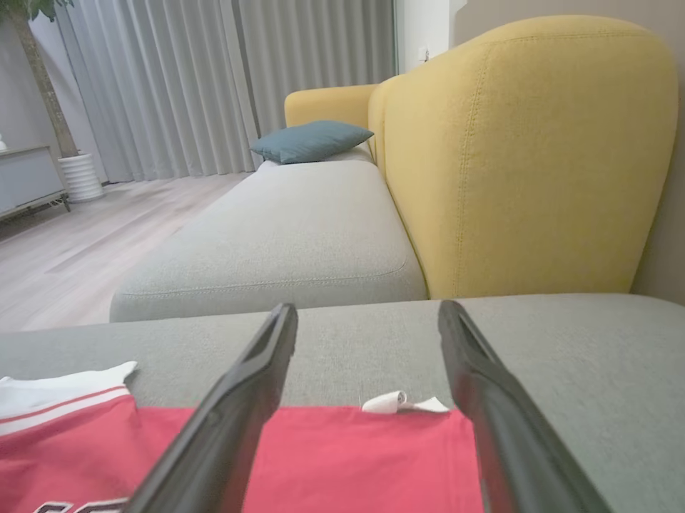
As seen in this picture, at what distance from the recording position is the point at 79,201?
305.2cm

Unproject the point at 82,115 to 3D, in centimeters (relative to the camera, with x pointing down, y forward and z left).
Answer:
(-131.4, 345.5, 242.8)

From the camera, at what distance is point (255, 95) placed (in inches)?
137.76

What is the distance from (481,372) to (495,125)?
43.1 centimetres

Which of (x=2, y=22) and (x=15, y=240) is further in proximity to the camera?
(x=2, y=22)

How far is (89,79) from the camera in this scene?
11.316 feet

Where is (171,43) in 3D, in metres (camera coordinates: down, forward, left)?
(-1.901, 3.330, 1.524)

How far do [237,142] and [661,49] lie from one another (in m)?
3.647

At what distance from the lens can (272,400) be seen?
0.271ft

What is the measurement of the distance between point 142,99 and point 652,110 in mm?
4049

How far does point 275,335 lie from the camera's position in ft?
0.303

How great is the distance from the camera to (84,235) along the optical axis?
214.9cm

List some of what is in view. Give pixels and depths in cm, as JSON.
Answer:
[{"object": "teal pillow", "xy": [310, 140], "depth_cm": 164.9}, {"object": "pale wood floor", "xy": [49, 243], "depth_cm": 207.8}, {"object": "yellow backrest", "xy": [520, 157], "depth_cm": 43.8}]

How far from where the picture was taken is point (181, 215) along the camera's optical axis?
7.724ft

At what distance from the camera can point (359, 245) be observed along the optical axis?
25.56 inches

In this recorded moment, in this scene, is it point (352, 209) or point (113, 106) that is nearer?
point (352, 209)

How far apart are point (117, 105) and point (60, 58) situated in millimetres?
535

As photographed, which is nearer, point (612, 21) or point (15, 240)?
point (612, 21)
